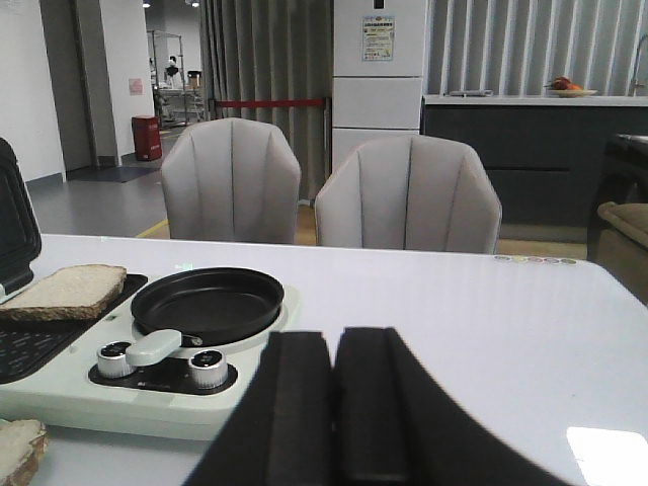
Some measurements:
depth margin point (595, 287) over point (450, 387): 24.8 centimetres
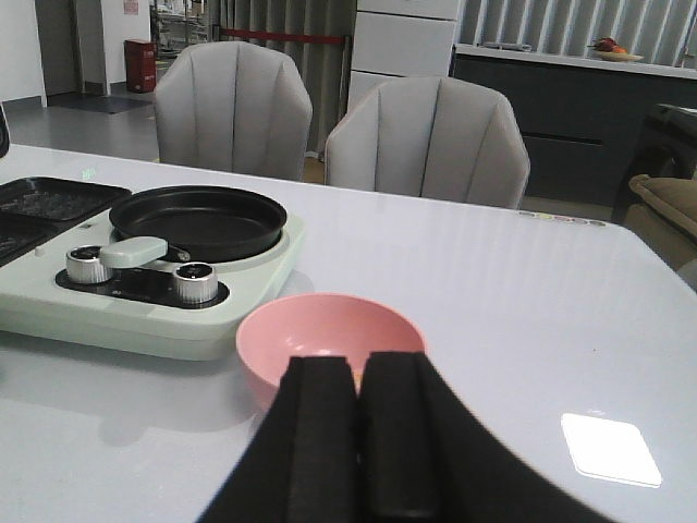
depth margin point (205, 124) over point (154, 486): 141.9 centimetres
